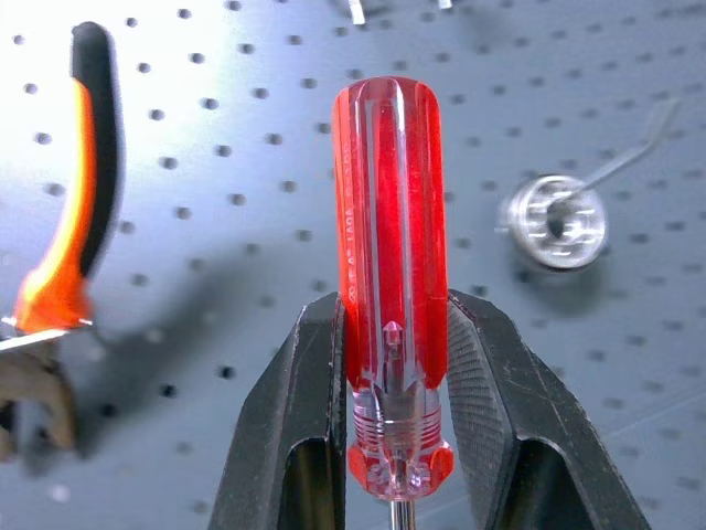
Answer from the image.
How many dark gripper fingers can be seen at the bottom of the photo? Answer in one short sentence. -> Two dark gripper fingers can be seen.
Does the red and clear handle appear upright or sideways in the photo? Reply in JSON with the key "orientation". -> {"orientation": "upright"}
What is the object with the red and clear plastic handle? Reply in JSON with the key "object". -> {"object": "screwdriver"}
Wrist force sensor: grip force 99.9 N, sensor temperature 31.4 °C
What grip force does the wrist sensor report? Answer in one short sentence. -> The grip force is 99.9 N.
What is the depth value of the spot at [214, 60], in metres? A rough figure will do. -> 0.22 metres
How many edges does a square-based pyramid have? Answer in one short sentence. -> A square-based pyramid has eight edges.
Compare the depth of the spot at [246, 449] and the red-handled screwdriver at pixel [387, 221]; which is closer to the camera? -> The spot at [246, 449]
